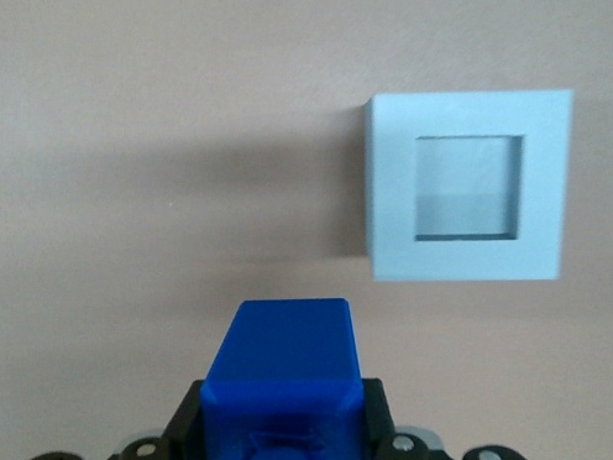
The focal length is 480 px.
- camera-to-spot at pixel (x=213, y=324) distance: 13.1 in
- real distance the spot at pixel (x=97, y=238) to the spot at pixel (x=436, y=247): 8.9 in
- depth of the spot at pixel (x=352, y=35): 11.4 in
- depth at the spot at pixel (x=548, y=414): 13.0 in
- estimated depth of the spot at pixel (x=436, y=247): 9.2 in
